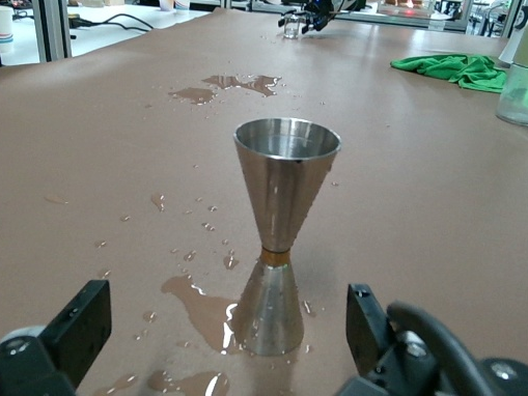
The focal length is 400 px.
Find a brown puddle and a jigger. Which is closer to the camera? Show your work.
Brown puddle: at (211, 313), depth ≈ 23.4 cm
Jigger: at (277, 186), depth ≈ 16.6 cm
Depths: 16.6 < 23.4
Closer to the camera: jigger
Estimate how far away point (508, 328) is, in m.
0.239
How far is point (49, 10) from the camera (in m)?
0.643
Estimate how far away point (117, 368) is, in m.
0.197
